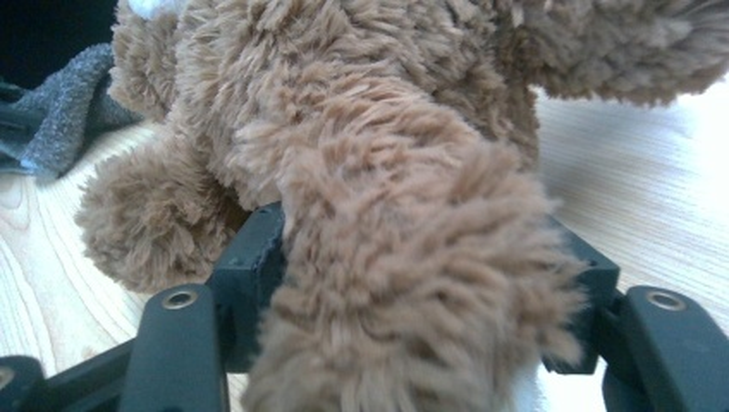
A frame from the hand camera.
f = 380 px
Check which of the point at (x=351, y=115) and the point at (x=602, y=81) is farther from the camera.
Answer: The point at (x=602, y=81)
Camera-wise, the point at (x=320, y=122) or the point at (x=31, y=366), which is closer?
Answer: The point at (x=31, y=366)
Find the depth of the point at (x=509, y=193).
Answer: 7 centimeters
Guess how far the point at (x=597, y=282) is from the lens.
Answer: 7 centimeters
Quick one: depth of the point at (x=681, y=278)?
Answer: 12 centimeters
